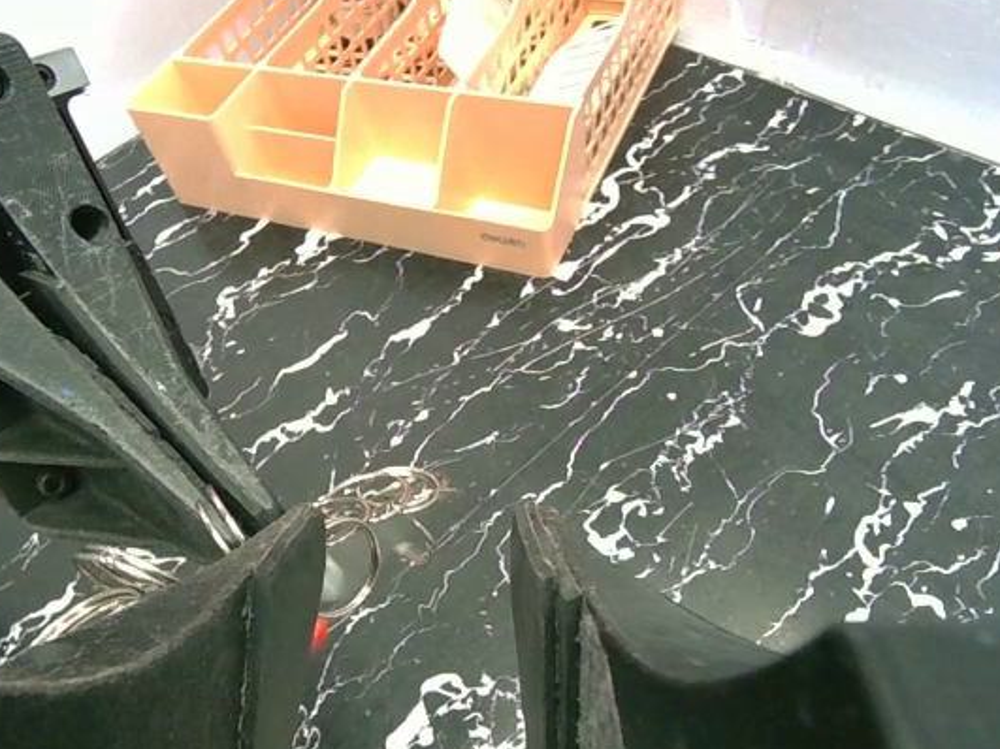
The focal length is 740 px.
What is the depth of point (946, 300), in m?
0.435
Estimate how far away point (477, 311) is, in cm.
48.7
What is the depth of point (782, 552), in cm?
36.7
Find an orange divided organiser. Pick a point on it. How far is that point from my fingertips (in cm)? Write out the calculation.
Where the fingertips would meet: pixel (414, 517), depth ≈ 14.9 cm
Orange divided organiser: pixel (313, 111), depth ≈ 52.8 cm
Forward = object depth − fingertip depth = 52.8 − 14.9 = 37.9 cm
Right of the fingertips ≈ -9.3 cm
Down from the fingertips ≈ -24.7 cm
Distance = √(forward² + right² + down²) = √(37.9² + (-9.3)² + (-24.7)²) = 46.2 cm
